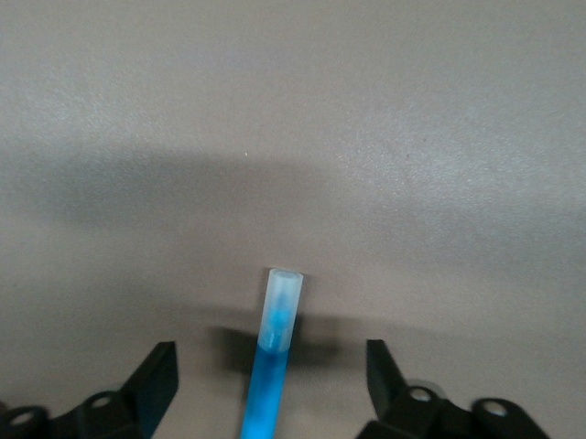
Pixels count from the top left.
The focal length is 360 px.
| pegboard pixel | No pegboard in view. |
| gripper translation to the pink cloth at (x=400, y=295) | No pink cloth in this image. |
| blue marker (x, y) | (x=273, y=358) |
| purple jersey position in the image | No purple jersey in this image. |
